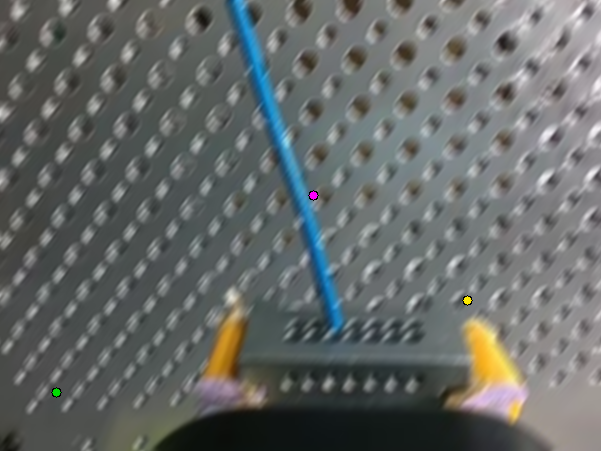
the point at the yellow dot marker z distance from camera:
30.7 cm.
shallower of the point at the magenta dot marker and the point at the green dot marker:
The point at the magenta dot marker.
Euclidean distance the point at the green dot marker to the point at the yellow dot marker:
22.3 cm.
